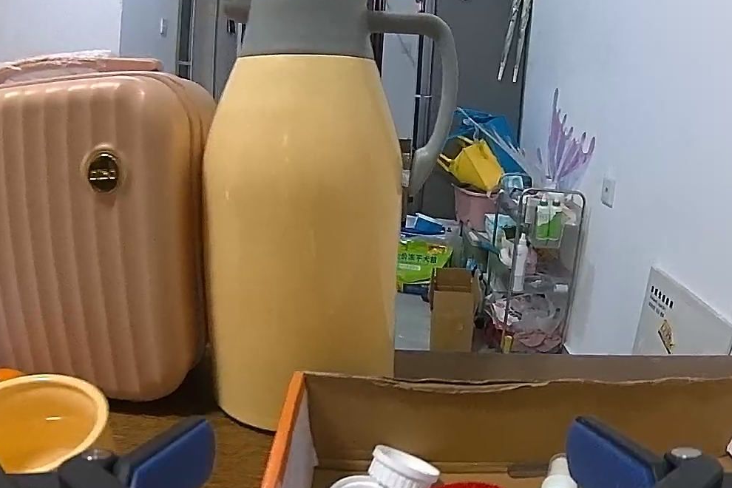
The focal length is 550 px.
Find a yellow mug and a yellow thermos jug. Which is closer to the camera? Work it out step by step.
Yellow mug: at (35, 421), depth ≈ 26.2 cm
Yellow thermos jug: at (302, 171), depth ≈ 32.4 cm
Comparison: 26.2 < 32.4
Answer: yellow mug
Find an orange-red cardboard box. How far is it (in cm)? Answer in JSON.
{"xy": [491, 431], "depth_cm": 33.1}
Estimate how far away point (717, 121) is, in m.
1.10
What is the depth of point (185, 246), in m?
0.35
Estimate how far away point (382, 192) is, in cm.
35.6
